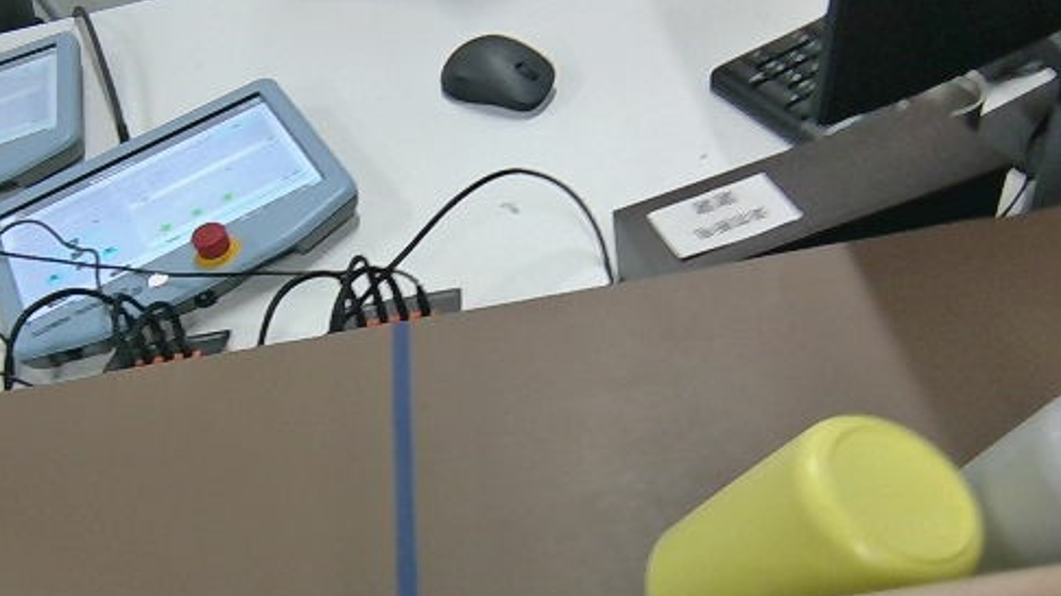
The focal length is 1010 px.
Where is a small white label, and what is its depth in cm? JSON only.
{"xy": [741, 210], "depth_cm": 63.3}
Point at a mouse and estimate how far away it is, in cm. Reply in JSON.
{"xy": [494, 70], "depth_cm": 86.2}
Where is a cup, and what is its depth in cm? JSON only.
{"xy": [859, 507], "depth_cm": 27.5}
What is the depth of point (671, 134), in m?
0.800
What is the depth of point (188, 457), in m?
0.558
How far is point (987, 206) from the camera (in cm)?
62.5
